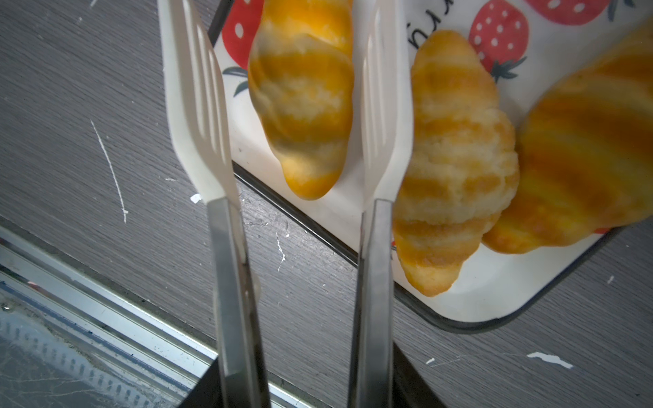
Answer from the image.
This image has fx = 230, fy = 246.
the spot at (233, 85) depth (cm) ... 15.2
estimated 3D distance, the spot at (530, 292) to the strawberry tray at (495, 300) (cm) ... 2.0
the spot at (479, 75) depth (from camera) (cm) ... 11.1
est. distance the spot at (574, 275) to the croissant at (303, 106) (cm) ... 21.9
